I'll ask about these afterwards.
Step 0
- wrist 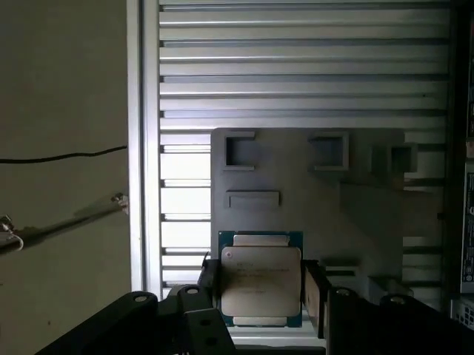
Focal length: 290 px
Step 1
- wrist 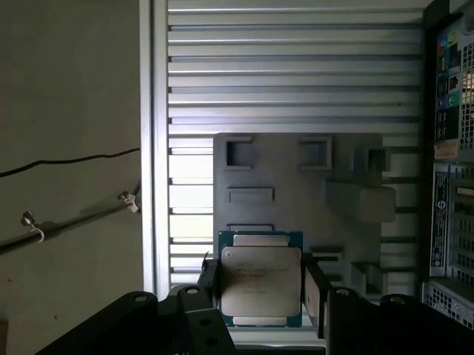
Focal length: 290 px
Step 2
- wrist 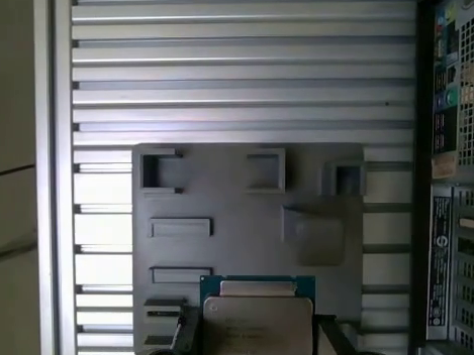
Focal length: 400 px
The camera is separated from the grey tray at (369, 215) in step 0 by 0.237 m.
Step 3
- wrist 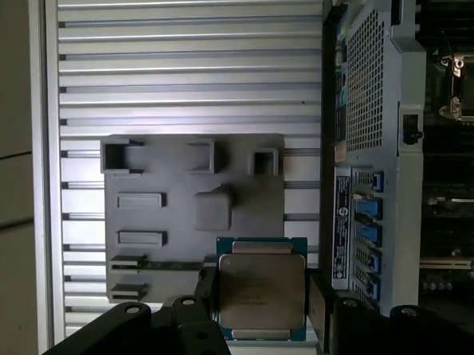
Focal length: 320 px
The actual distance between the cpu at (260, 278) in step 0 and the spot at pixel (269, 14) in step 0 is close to 0.295 m.
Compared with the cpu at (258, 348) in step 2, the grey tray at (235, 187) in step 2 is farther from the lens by 0.226 m.
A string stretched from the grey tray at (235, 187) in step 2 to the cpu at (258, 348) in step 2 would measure 0.233 m.
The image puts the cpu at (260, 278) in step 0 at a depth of 0.155 m.
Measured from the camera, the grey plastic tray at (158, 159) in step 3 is 0.381 m away.
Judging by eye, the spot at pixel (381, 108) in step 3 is 0.235 m from the camera.
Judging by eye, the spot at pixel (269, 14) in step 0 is 0.327 m from the camera.
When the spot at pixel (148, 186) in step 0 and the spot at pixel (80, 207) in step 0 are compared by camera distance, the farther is the spot at pixel (80, 207) in step 0.
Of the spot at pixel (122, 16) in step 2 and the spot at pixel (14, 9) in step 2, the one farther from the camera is the spot at pixel (14, 9) in step 2.
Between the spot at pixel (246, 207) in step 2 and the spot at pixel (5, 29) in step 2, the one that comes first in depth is the spot at pixel (246, 207) in step 2.
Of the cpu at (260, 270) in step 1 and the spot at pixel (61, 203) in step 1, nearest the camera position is the cpu at (260, 270) in step 1.
